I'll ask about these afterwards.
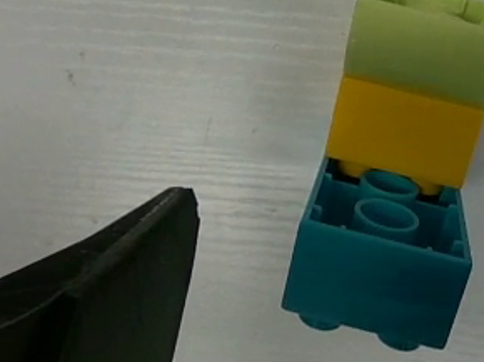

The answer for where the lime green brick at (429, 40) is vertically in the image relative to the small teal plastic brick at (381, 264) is up.
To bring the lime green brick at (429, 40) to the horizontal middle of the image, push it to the left.
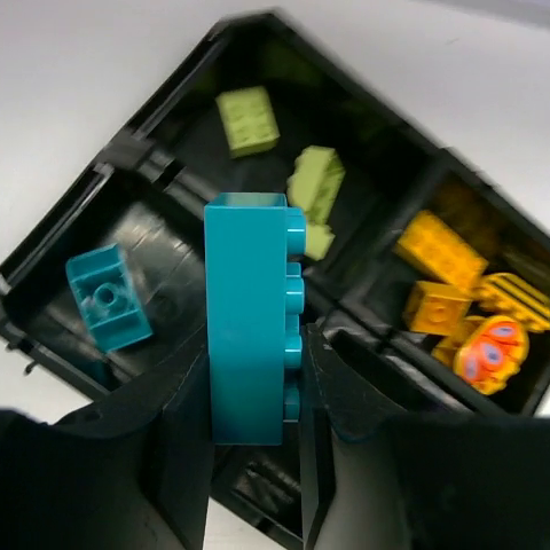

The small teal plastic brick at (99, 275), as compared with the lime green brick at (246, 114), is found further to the left in the image.
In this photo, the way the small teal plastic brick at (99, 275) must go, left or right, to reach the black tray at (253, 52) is right.
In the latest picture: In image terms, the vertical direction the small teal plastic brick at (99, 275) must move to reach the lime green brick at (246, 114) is up.
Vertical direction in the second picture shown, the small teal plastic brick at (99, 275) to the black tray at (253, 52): up.
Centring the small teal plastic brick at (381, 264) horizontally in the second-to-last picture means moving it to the left.
